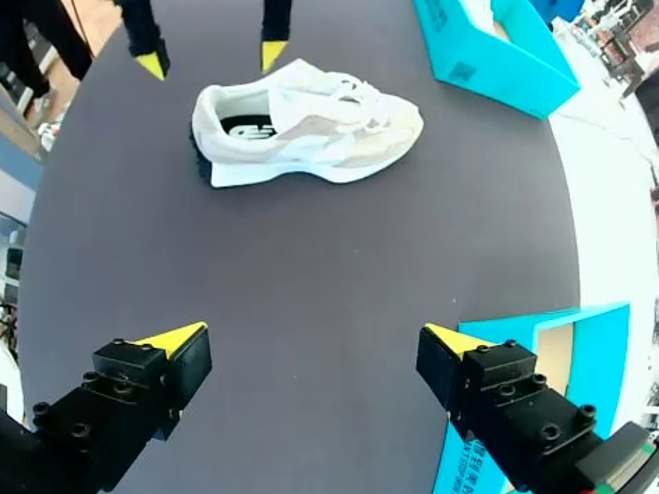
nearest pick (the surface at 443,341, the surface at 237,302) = surface at 443,341
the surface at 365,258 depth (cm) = 35.5
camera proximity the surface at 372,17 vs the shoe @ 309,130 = shoe @ 309,130
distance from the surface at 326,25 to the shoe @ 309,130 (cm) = 32.6
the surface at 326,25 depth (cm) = 42.3
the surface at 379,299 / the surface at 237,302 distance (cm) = 16.7
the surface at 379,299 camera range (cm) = 34.9
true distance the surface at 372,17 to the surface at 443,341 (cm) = 60.5
